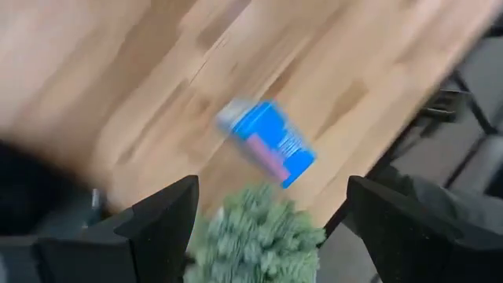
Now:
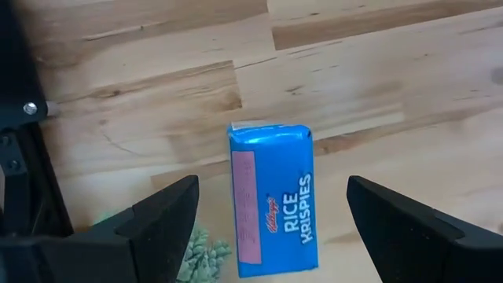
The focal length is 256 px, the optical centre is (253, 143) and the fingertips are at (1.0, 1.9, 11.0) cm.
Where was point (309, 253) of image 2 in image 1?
[307, 155]
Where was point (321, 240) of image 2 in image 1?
[310, 142]
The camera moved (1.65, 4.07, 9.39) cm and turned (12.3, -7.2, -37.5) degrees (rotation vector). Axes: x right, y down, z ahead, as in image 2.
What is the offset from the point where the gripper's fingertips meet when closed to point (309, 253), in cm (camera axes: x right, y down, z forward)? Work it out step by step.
Same point in image 1: (307, 155)
Lens distortion: small
With the camera's turn undone = (307, 155) rotated by (-12.3, 7.2, 37.5) degrees = (304, 253)
Parallax in x = 304 - 309 = -5 px, too small to triangulate
Depth by eye ≈ 12.8 cm
Right of the camera = (x - centre x) * depth / focal length = (309 - 253) * 12.8 / 256 = 2.8 cm
Down from the camera = (y - centre y) * depth / focal length = (253 - 143) * 12.8 / 256 = 5.5 cm
Offset = (right, down, depth) - fingertips = (2.8, 5.5, 12.8) - (1.0, 1.9, 11.0) = (1.8, 3.6, 1.8) cm
Would the fingertips close on that exact spot? no
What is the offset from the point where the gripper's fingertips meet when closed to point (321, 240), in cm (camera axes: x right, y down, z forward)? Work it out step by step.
Same point in image 1: (310, 142)
Lens distortion: small
With the camera's turn undone = (310, 142) rotated by (-12.3, 7.2, 37.5) degrees = (315, 244)
Parallax in x = 315 - 321 = -6 px, too small to triangulate
Depth by eye ≈ 26.6 cm
Right of the camera ≈ 7.2 cm
Down from the camera ≈ 10.2 cm
Offset = (right, down, depth) - fingertips = (7.2, 10.2, 26.6) - (1.0, 1.9, 11.0) = (6.2, 8.3, 15.6) cm
Would the fingertips close on that exact spot? no
